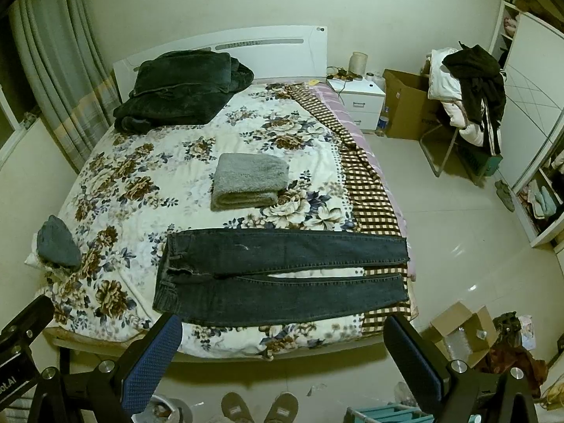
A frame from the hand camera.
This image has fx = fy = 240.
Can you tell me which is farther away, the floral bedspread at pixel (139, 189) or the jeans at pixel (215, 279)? floral bedspread
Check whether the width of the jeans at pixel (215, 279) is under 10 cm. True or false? false
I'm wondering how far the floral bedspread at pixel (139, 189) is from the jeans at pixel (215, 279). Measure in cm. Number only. 62.7
